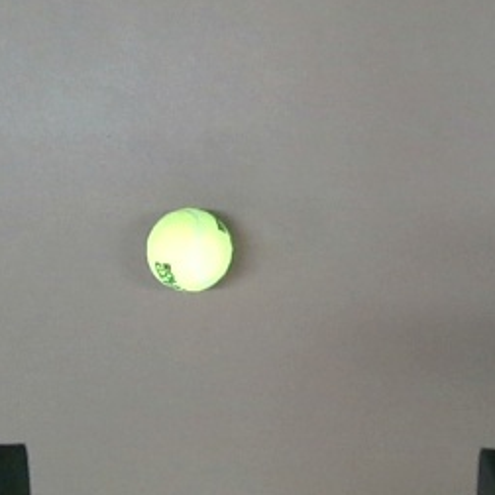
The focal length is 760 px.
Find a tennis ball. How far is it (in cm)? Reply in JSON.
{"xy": [187, 244], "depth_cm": 59.2}
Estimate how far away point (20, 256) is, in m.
0.655
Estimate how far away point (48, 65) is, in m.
0.643
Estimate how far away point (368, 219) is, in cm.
64.6
